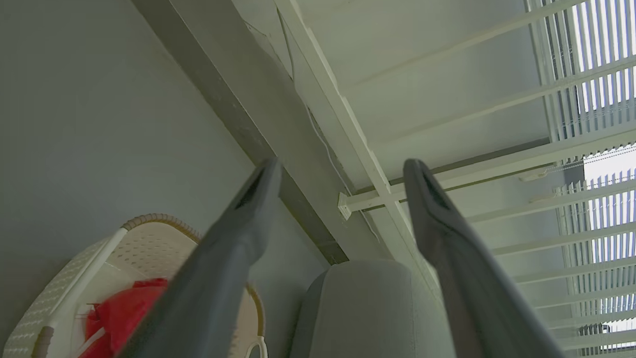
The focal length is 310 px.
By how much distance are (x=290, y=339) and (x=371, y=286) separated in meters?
0.245

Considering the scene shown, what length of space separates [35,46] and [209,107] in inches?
13.25

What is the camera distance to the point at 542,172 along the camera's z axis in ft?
2.979

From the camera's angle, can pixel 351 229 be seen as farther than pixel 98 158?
Yes

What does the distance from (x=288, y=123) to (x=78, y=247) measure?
59.2 centimetres

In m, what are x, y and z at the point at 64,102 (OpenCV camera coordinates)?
(-0.381, -0.114, 0.464)

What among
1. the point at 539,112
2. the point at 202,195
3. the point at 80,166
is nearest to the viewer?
the point at 80,166

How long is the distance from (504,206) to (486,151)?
19.6cm

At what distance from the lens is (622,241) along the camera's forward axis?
0.985 m

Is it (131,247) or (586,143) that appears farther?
(586,143)

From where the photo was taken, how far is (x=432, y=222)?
72 mm

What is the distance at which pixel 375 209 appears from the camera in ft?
4.406

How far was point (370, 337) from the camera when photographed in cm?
63.0

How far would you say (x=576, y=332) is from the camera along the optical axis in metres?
1.255

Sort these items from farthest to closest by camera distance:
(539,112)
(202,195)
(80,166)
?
(539,112) → (202,195) → (80,166)

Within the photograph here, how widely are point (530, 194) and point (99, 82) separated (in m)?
1.178

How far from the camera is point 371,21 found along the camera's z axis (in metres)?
0.892

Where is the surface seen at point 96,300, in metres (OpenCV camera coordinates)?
(-0.302, 0.166, 0.443)

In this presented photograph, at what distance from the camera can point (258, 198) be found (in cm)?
8.8

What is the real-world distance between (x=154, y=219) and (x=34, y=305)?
14.8 centimetres

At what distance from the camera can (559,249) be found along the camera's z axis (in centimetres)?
106.9

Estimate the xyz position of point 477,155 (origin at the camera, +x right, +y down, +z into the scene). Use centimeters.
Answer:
(56.0, -8.2, 107.0)

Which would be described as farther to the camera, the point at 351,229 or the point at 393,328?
the point at 351,229
